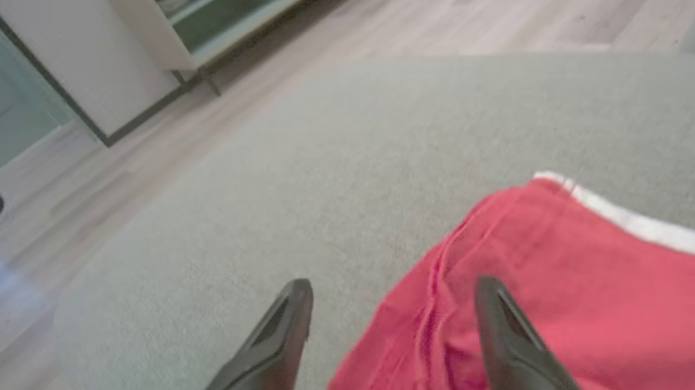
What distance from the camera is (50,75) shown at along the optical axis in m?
1.886

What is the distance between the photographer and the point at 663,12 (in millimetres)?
1069

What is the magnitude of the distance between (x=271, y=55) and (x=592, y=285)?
2178 millimetres

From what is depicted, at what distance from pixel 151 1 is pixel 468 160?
186.0 centimetres

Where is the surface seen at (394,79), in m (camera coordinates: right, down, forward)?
(0.053, -0.123, 0.463)

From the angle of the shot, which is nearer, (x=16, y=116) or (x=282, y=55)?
(x=282, y=55)

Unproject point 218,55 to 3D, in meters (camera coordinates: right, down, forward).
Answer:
(-0.571, -0.617, 2.005)

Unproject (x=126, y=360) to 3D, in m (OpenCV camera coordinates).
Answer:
(-0.169, 0.127, 0.313)

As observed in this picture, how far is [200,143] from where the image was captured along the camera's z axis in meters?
1.674

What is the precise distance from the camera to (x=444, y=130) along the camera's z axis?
1.100ft

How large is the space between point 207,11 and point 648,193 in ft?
7.139

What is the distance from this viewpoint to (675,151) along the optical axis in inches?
8.60

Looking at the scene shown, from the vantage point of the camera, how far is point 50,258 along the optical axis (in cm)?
146.0

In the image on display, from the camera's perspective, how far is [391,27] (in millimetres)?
1768

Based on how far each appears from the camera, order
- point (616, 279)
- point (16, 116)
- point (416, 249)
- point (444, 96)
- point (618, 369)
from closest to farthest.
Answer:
point (618, 369)
point (616, 279)
point (416, 249)
point (444, 96)
point (16, 116)

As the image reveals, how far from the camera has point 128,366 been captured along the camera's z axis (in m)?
0.307

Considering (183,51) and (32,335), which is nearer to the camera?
(32,335)

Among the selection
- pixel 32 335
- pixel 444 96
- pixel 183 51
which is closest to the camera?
pixel 444 96

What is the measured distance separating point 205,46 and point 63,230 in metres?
0.981

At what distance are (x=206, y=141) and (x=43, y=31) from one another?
854 millimetres

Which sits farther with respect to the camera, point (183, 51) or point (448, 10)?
point (183, 51)

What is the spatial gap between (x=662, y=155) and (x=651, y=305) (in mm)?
136

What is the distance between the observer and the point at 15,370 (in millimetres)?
1045
